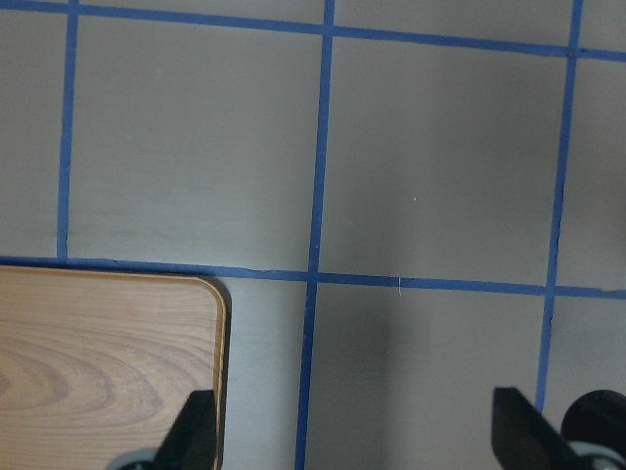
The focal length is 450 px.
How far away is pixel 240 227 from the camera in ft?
1.458

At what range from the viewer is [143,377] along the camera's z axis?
1.456 feet

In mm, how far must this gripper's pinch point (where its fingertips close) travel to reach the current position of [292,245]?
293

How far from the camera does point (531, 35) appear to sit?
17.67 inches

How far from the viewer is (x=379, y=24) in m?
0.442

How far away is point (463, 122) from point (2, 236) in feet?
1.517

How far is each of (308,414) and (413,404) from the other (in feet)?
0.350

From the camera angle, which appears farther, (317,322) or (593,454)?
(317,322)

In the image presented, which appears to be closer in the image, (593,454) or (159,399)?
(593,454)

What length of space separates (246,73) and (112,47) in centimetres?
12.9

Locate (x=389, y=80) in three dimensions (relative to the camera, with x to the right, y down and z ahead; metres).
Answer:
(0.071, -0.151, 0.445)

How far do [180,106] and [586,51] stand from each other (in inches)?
16.04

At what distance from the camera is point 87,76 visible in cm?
43.2

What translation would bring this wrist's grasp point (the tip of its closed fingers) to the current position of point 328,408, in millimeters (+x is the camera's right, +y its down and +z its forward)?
(-1, 117, 295)

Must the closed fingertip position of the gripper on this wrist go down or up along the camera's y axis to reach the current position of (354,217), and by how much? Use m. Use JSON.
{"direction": "up", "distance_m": 0.075}

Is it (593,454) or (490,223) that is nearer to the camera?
(593,454)

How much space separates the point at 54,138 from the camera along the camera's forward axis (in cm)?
43.3

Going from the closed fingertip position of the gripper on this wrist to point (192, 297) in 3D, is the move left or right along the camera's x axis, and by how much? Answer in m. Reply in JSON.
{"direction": "left", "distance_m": 0.134}

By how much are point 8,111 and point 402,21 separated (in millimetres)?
389

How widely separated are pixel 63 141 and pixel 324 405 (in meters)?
0.363

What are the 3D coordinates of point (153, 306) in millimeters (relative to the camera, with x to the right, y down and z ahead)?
(-160, 71, 442)

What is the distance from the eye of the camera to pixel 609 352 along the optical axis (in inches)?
18.36

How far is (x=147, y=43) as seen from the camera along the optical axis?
433 millimetres

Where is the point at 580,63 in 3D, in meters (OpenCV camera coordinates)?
(0.264, -0.172, 0.453)

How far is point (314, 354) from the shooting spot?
45.3 centimetres
